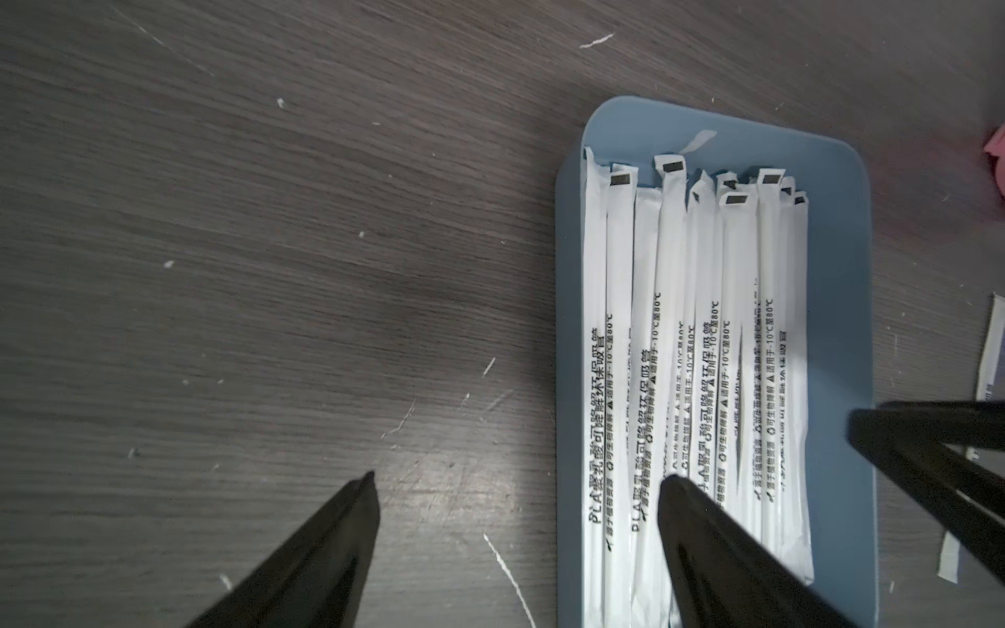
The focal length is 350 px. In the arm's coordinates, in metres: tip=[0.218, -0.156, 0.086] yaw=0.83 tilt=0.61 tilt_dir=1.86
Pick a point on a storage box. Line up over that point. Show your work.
Storage box: pixel (633, 129)
Where the gripper would land: (455, 425)
Offset right in the picture ≈ 0.082 m
Offset up in the picture ≈ 0.133 m
Picture right, in the arm's axes = (cos(yaw), sin(yaw)) = (cos(0.83), sin(0.83)) = (0.675, 0.738)
Picture up, in the arm's axes = (-sin(yaw), cos(yaw)) = (-0.738, 0.675)
Move = offset right × picture right + offset up × picture up = 0.082 × (0.675, 0.738) + 0.133 × (-0.738, 0.675) = (-0.043, 0.150) m
New position = tip + move = (0.218, -0.156) + (-0.043, 0.150) = (0.175, -0.006) m
Length of the move = √((-0.043)² + 0.150²) = 0.156 m
Lined up already (within 0.02 m)? 0.156 ≥ 0.02, so no
